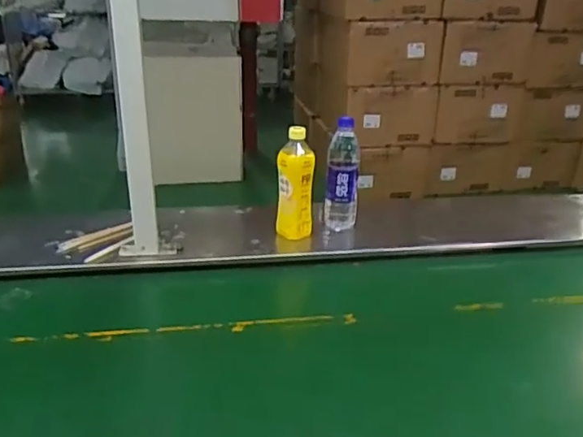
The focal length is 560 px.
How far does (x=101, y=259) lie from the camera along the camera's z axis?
3.412 ft

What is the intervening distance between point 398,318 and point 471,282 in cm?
15.7

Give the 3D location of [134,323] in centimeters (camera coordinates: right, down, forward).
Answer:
(-29.1, 19.6, 103.4)

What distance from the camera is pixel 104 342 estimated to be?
0.824 meters

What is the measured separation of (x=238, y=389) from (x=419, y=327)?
360 mm

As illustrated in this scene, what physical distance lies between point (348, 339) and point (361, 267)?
0.462ft

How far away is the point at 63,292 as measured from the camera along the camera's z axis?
0.997 metres

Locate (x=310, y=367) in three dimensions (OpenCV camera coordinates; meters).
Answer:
(0.034, 0.271, 1.010)

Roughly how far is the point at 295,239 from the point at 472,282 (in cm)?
34.8

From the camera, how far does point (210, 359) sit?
0.919m

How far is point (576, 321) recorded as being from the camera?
39.19 inches

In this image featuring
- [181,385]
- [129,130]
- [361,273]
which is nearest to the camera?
[181,385]

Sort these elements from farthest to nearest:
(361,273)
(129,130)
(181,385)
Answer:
(361,273), (129,130), (181,385)

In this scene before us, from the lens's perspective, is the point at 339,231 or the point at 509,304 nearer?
the point at 509,304

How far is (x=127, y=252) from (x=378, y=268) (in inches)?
18.95

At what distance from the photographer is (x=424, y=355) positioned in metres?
1.033

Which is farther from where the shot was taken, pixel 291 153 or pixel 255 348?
pixel 291 153

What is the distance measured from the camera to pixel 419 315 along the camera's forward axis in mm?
1056

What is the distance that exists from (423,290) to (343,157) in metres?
0.305

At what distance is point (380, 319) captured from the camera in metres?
1.055

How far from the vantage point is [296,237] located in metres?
1.096

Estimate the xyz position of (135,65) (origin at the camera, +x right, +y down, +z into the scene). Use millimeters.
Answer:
(-261, -256, 931)

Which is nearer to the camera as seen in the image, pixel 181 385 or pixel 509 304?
pixel 181 385
